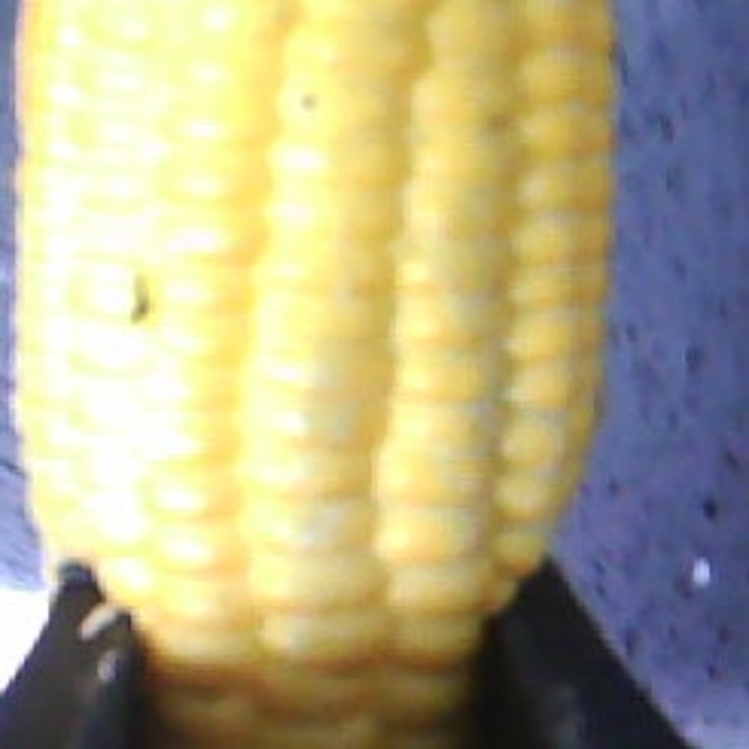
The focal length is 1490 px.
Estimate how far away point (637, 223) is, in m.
0.24
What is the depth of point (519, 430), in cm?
9.6
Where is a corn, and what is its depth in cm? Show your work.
Location: (315, 89)
Edge pixels: (20, 285), (605, 291)
Apparent size = √((605 - 20)² + (291 - 285)²) = 585 px
Real size ≈ 3.9 cm
Depth = focal length · real size / apparent size = 1490 · 3.9 / 585 = 9.9 cm
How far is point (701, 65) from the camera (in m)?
0.24
